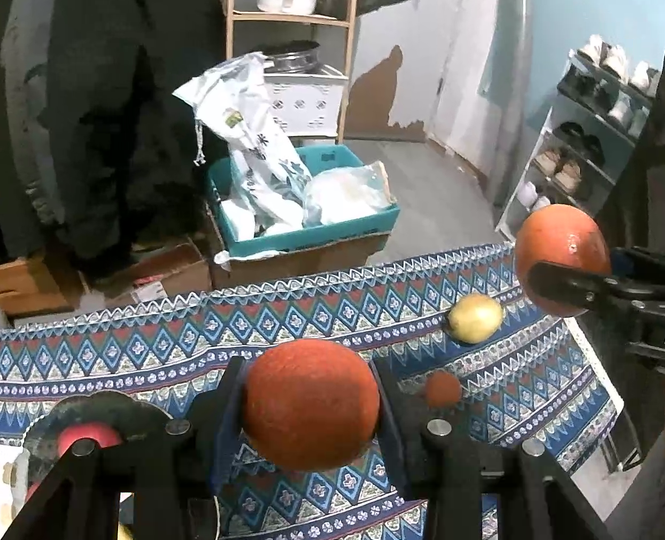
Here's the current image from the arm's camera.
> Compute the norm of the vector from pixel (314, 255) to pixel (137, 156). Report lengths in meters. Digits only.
0.391
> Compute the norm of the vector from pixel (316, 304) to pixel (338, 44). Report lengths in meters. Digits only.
0.894
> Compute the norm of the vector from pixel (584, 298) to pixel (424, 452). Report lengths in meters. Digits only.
0.111
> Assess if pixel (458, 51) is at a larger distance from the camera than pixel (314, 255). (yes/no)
Yes
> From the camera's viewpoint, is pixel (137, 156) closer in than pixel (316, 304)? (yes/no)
No
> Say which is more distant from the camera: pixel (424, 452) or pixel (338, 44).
pixel (338, 44)
